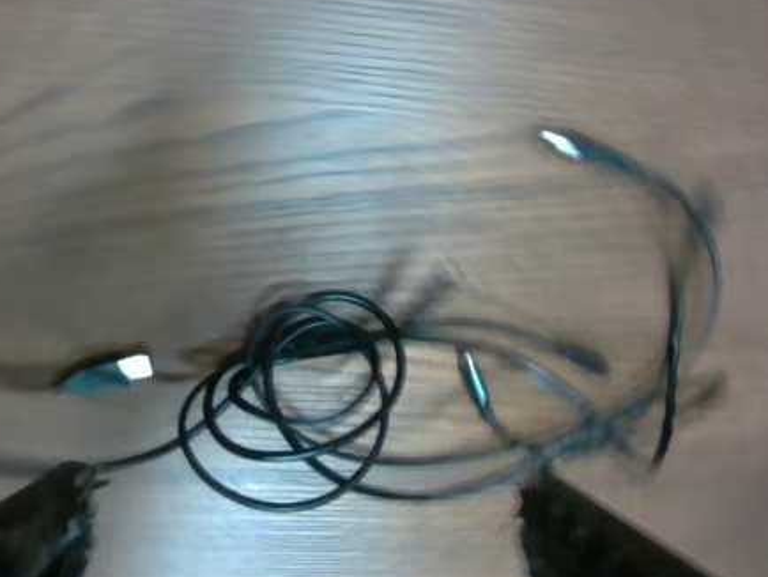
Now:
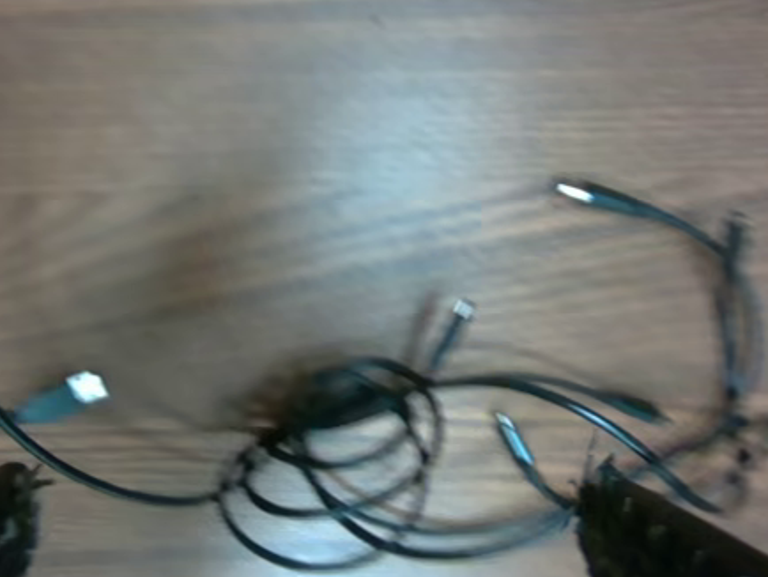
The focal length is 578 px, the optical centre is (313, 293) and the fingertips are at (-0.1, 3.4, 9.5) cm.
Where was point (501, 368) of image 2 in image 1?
[466, 313]
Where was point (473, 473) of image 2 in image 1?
[432, 411]
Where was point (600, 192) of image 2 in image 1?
[584, 141]
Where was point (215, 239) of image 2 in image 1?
[185, 151]
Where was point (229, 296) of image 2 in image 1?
[201, 212]
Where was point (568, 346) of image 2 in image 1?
[531, 293]
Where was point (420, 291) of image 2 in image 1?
[397, 226]
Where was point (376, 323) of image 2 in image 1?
[351, 254]
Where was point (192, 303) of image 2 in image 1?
[161, 217]
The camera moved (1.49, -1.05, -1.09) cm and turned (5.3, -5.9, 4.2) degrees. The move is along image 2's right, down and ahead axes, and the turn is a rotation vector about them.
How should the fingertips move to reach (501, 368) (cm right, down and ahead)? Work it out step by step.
Same point in image 1: (466, 313)
Lens distortion: small
Corrected for the turn = (466, 313) rotated by (-5.3, 5.9, -4.2) degrees = (536, 354)
Disparity in x = 536 − 501 = 35 px
Pixels from centre = 536 − 313 = 223 px
Depth = (focal length × move right − pixels from centre × move ahead) / disparity = (578 × 1.49 − 223 × (-1.09)) / 35 = (861.22 − (-243.07)) / 35 = 1104.29 / 35 = 31.6 cm
Right of the camera = (x − centre x) × depth / focal length = (501 − 313) × 31.6 / 578 = 10.3 cm
Down from the camera = (y − centre y) × depth / focal length = (368 − 293) × 31.6 / 578 = 4.1 cm
Offset = (right, down, depth) − fingertips = (10.3, 4.1, 31.6) − (-0.1, 3.4, 9.5) = (10.4, 0.7, 22.1) cm
Between the fingers? no
